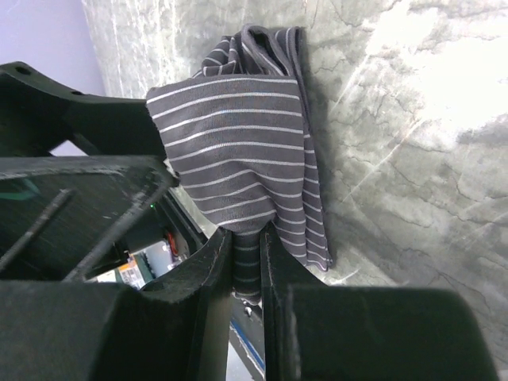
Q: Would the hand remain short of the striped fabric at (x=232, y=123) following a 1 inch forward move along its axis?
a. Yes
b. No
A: b
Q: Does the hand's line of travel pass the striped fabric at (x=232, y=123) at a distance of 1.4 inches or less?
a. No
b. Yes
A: a
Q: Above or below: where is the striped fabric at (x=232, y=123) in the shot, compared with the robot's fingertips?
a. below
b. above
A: b
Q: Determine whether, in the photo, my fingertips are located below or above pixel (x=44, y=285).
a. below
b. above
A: b
